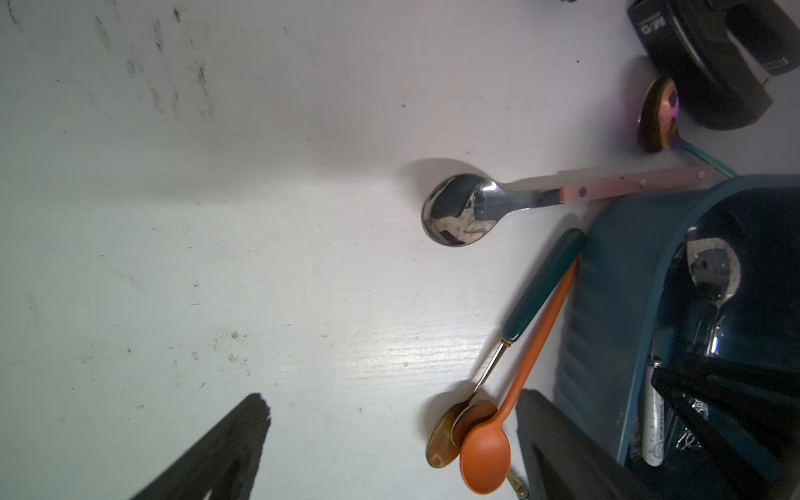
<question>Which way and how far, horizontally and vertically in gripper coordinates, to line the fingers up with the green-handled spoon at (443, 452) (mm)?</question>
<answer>right 34 millimetres, down 132 millimetres</answer>
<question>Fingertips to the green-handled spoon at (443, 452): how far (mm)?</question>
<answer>approx 149 millimetres</answer>
